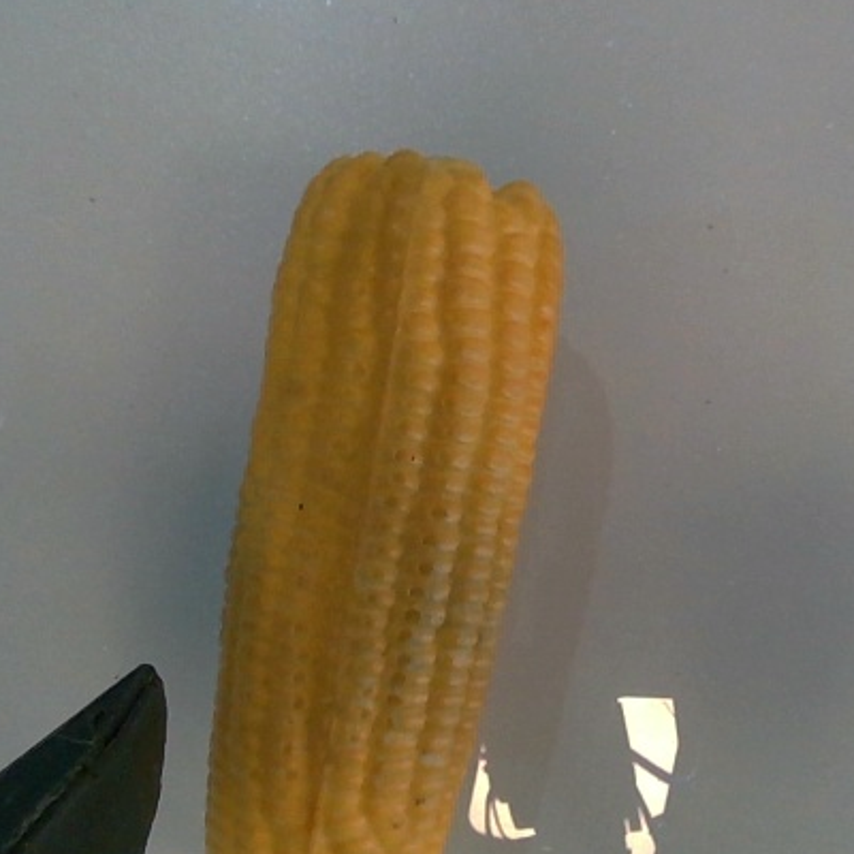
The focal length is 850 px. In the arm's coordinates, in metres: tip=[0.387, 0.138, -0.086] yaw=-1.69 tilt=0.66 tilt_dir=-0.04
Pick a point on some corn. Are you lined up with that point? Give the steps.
Corn: at (391, 566)
Spot straight below the gripper: (506, 680)
Error right in the picture ≈ -0.018 m
Error up in the picture ≈ 0.018 m
Picture right, in the arm's axes = (cos(yaw), sin(yaw)) = (cos(-1.69), sin(-1.69)) = (-0.119, -0.993)
Picture up, in the arm's axes = (-sin(yaw), cos(yaw)) = (0.993, -0.119)
Move = error right * picture right + error up * picture up = -0.018 * (-0.119, -0.993) + 0.018 * (0.993, -0.119) = (0.020, 0.016) m
Target = tip + move = (0.387, 0.138) + (0.020, 0.016) = (0.407, 0.154) m
Distance to move = sqrt(0.020^2 + 0.016^2) = 0.026 m
Lined up (within 0.02 m)? 0.026 >= 0.02, so no
